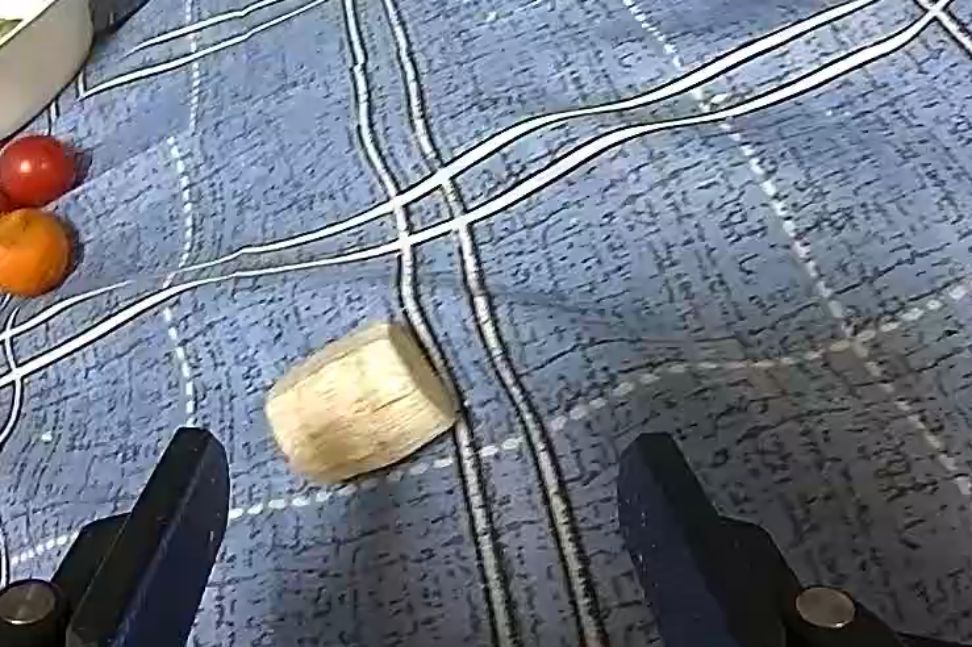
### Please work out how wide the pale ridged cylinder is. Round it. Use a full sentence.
For the pale ridged cylinder, the width is 4 centimeters.

